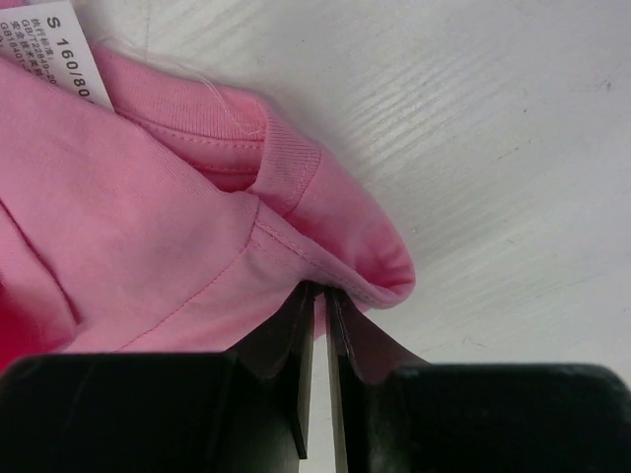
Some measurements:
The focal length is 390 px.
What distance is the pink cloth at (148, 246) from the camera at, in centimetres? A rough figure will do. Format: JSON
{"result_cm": 13}
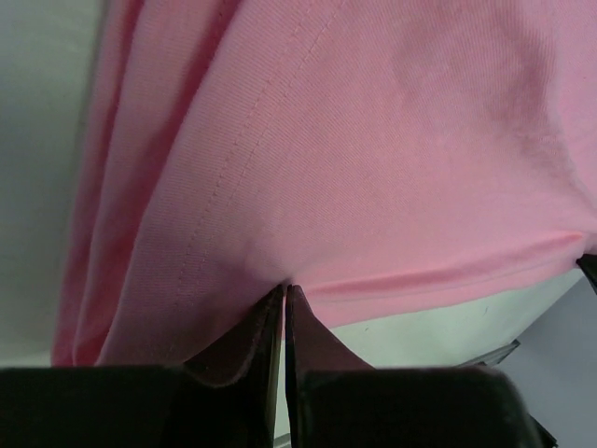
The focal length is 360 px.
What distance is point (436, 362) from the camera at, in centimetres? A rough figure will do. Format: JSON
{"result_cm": 44}
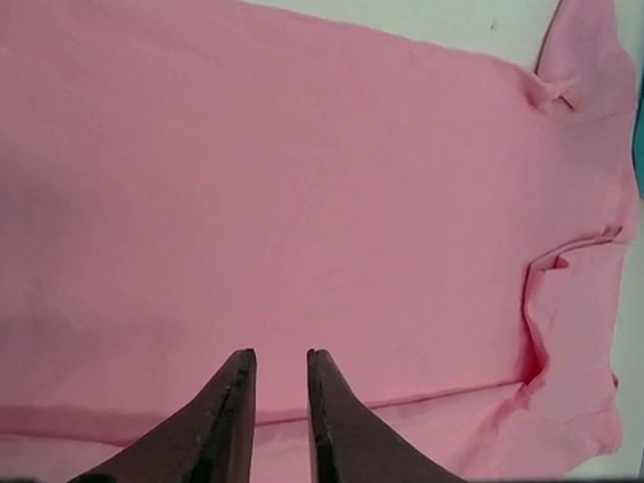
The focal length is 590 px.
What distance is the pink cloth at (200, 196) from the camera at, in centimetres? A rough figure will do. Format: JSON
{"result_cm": 23}
